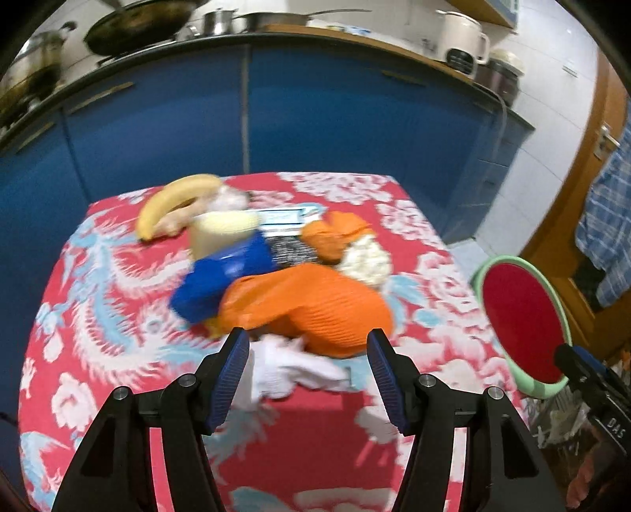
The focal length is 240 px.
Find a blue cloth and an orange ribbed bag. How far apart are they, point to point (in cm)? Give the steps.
Blue cloth: pixel (196, 301), depth: about 14.0 cm
Orange ribbed bag: pixel (310, 301), depth: about 14.1 cm
Difference across the image: about 7.1 cm
Depth difference = 14.1 - 14.0 = 0.1 cm
Total distance = sqrt(difference across the image^2 + depth difference^2) = sqrt(7.1^2 + 0.1^2) = 7.1 cm
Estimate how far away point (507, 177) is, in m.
0.88
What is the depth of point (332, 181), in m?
0.37
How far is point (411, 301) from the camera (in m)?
0.23
